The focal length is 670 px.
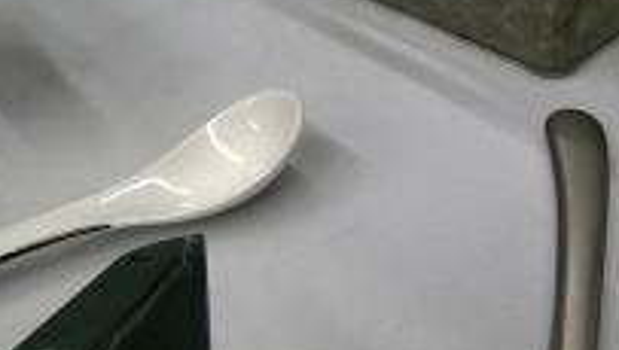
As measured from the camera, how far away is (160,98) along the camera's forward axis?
275 millimetres

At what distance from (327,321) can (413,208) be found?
0.150ft

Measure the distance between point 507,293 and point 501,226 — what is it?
24 mm

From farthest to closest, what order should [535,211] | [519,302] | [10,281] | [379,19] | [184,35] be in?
1. [184,35]
2. [379,19]
3. [10,281]
4. [535,211]
5. [519,302]

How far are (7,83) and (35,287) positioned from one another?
0.135m

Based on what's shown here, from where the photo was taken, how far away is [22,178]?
0.835 feet

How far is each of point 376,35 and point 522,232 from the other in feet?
0.408

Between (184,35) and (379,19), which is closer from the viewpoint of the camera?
(379,19)

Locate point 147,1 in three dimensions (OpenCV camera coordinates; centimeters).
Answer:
(-7.8, -8.5, 34.5)

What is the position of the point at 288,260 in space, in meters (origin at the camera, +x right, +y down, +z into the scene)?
(-0.006, 0.025, 0.194)

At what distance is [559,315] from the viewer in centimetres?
15.7

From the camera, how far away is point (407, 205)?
0.658 ft

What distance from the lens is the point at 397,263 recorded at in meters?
0.184

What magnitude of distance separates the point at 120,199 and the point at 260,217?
44 millimetres

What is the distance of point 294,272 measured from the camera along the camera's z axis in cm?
19.1

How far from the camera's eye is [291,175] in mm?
223

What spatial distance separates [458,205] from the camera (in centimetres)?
19.6

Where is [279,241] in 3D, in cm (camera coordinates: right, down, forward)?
(-0.8, 2.0, 20.1)

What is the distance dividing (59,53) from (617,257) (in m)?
0.261

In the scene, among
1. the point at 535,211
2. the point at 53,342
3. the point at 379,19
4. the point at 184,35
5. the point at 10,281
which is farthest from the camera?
the point at 184,35

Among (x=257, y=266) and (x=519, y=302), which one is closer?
(x=519, y=302)

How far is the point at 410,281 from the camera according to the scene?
0.178 meters
